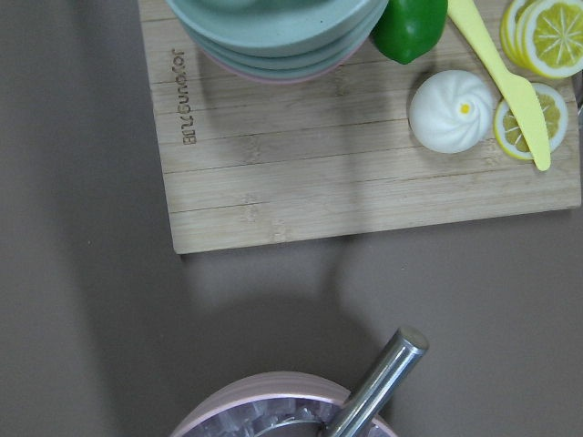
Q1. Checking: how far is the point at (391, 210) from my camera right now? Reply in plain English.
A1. Looks like 13.2 in.

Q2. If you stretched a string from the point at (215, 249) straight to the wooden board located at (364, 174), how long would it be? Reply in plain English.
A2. Roughly 5.3 in in a straight line.

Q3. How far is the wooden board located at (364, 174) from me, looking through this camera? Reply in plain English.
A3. The wooden board located at (364, 174) sits about 13.0 in away.

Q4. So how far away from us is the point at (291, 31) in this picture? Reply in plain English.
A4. 10.1 in or so.

